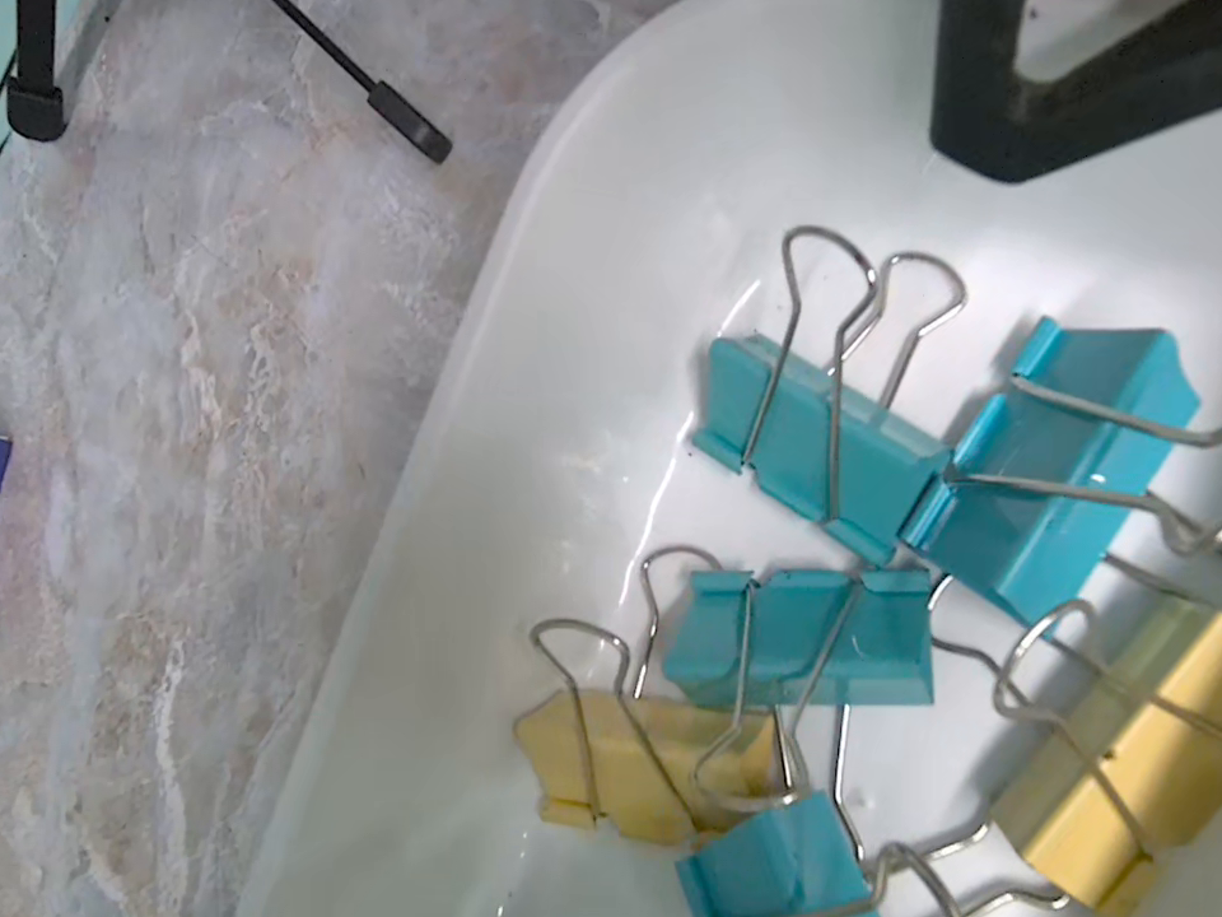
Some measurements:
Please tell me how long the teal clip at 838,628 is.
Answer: 0.053 metres
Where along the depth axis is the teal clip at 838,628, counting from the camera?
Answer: 0.171 metres
